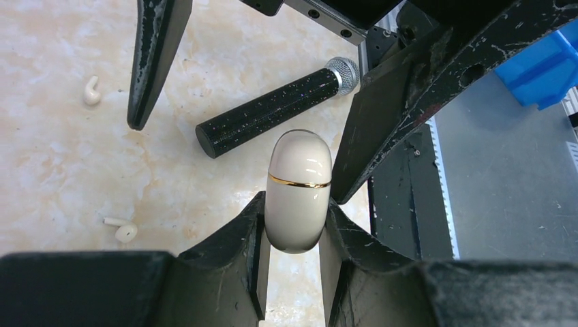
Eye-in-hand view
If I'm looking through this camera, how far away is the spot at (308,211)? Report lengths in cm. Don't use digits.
Ten centimetres
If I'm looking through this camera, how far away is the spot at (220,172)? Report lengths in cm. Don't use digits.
Thirty-two centimetres
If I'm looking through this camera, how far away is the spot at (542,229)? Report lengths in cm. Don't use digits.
Forty-seven centimetres
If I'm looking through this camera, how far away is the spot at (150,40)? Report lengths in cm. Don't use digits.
Ten centimetres
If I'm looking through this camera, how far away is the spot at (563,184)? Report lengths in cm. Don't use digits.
Fifty-three centimetres
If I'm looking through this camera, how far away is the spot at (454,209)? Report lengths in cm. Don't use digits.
Forty-two centimetres
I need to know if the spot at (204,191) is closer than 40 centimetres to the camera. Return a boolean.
True
